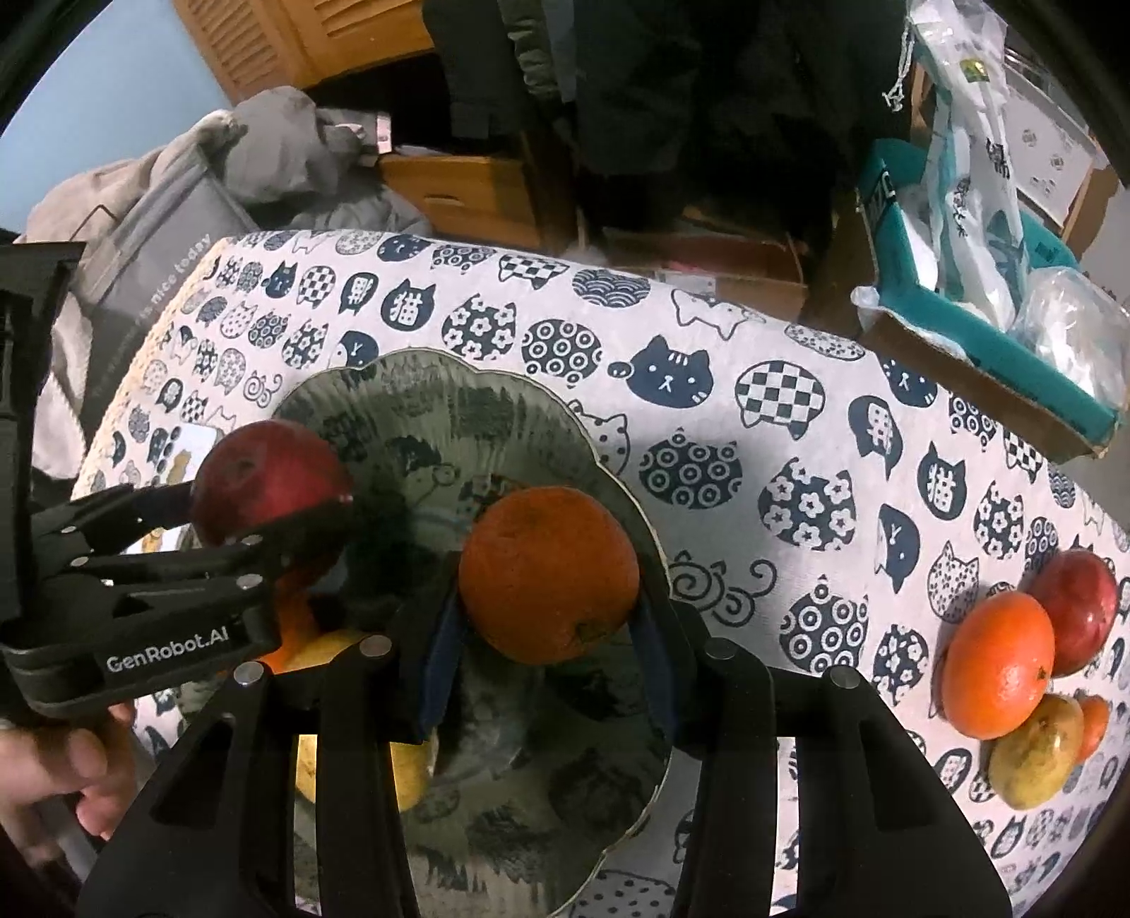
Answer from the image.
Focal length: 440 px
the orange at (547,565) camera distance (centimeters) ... 9.1
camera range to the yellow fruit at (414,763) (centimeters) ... 11.6
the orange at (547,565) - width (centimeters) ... 4.1
